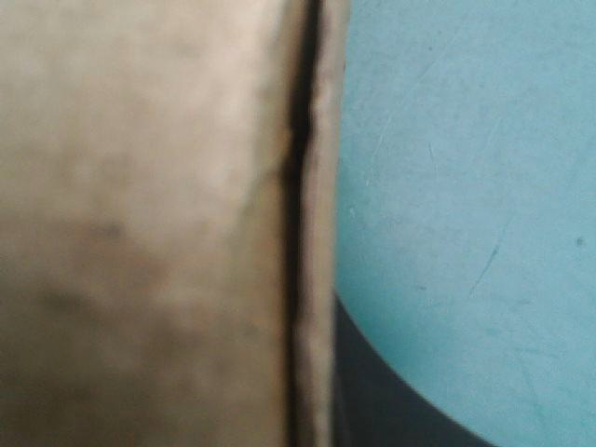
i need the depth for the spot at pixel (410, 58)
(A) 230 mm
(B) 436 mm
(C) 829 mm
(A)
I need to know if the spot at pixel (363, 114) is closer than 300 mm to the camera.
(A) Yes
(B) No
(A)
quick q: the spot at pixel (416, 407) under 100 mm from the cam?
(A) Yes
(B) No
(A)
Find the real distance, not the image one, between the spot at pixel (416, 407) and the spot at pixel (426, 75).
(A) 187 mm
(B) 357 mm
(A)
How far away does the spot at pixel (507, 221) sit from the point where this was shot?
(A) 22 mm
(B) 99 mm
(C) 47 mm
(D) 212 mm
(D)
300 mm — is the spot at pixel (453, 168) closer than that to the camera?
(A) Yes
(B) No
(A)
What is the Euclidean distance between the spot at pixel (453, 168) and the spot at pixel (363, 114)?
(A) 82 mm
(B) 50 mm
(B)
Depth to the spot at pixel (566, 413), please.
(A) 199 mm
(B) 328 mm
(A)
